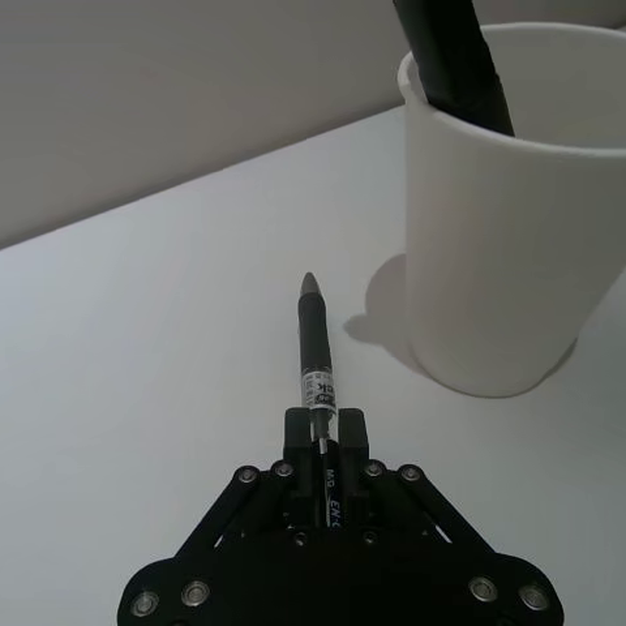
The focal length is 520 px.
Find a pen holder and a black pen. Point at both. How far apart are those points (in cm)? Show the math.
Pen holder: pixel (528, 222), depth ≈ 13.2 cm
Black pen: pixel (316, 364), depth ≈ 18.7 cm
Offset across the image ≈ 6.8 cm
Depth offset = 18.7 - 13.2 = 5.5 cm
Straight-line distance = √(offset across the image² + depth offset²) = √(6.8² + 5.5²) = 8.7 cm
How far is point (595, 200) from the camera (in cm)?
12.3
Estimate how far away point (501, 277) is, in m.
0.151
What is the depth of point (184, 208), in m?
0.301
